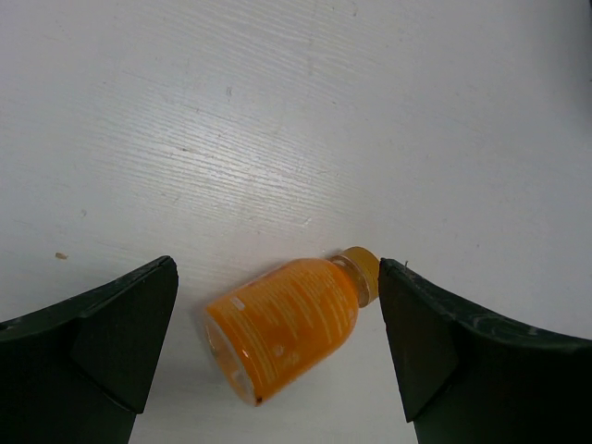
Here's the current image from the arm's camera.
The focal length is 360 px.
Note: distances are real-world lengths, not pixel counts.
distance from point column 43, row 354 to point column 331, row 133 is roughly 239 millimeters
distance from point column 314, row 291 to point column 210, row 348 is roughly 84 millimeters
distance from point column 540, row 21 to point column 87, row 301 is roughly 427 millimeters
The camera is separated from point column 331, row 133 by 274 millimeters.
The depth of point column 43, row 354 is 70 millimeters.
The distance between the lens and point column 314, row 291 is 221 millimeters.
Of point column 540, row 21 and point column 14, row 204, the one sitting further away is point column 540, row 21.
